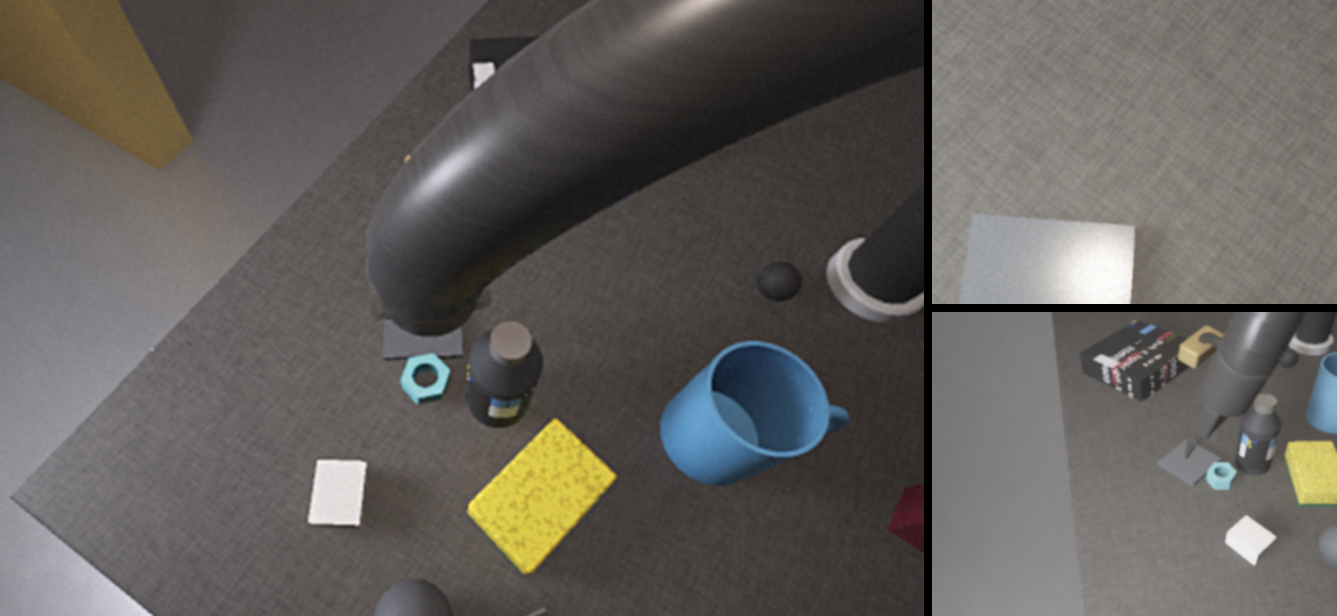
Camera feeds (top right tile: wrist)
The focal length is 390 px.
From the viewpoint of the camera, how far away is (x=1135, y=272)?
175 millimetres

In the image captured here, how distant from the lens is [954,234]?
176 millimetres

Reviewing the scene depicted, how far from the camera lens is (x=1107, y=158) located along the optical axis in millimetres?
191

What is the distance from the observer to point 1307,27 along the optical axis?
21.9 cm

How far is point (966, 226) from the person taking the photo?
0.583ft

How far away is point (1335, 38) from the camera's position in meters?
0.22

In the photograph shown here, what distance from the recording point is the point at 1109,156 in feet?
0.63
